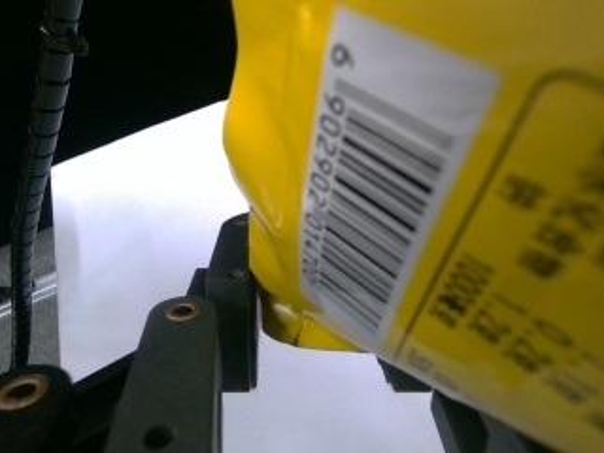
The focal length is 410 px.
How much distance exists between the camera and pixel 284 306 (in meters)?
0.087

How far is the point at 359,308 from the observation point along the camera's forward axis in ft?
0.211

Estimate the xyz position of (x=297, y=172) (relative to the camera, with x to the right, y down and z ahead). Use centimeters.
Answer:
(-0.1, -0.8, 6.1)

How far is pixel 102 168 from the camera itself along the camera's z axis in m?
0.372

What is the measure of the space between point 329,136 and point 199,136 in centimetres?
35.7

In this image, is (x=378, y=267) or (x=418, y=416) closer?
(x=378, y=267)

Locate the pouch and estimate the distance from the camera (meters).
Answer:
(444, 142), 0.045 meters

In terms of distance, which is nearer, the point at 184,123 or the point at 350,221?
the point at 350,221

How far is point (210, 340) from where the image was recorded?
0.221 feet

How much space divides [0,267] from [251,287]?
57.90 inches

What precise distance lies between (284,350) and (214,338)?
162mm

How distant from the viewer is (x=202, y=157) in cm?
36.2

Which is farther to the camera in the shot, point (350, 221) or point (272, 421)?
point (272, 421)

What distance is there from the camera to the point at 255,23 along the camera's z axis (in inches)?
2.40

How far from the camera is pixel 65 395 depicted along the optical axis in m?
0.058

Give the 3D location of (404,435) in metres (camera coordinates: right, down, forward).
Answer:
(0.046, 0.093, 0.185)

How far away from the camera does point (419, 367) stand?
61 millimetres

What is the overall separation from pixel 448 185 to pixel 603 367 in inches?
1.19
